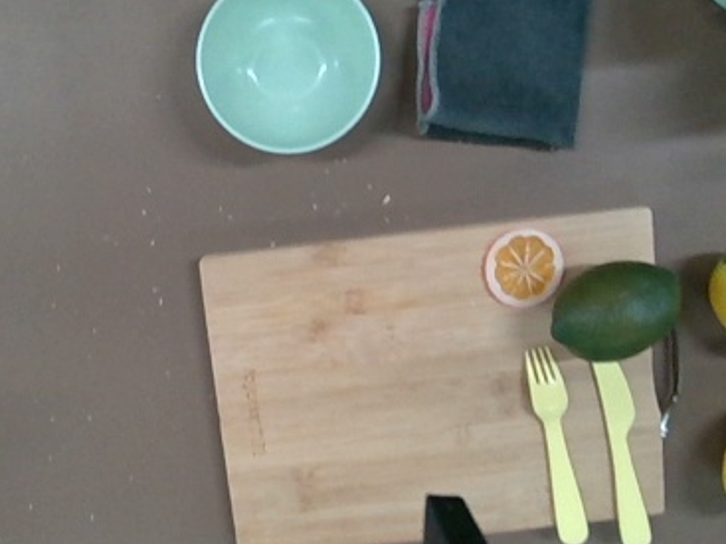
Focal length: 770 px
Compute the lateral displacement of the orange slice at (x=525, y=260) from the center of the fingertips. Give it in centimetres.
It's 20.7 centimetres right.
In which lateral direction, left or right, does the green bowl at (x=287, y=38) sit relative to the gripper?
Right, as far as I can tell.
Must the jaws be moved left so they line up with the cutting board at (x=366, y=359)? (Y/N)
N
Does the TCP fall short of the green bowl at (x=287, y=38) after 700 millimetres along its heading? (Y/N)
N
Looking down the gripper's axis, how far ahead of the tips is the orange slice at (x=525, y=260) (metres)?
Around 0.384 metres forward.
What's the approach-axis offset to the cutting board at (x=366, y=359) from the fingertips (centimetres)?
Looks like 39.4 centimetres.
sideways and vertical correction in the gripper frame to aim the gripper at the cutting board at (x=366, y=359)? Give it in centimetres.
The gripper should go 9.6 centimetres right and 7.8 centimetres down.
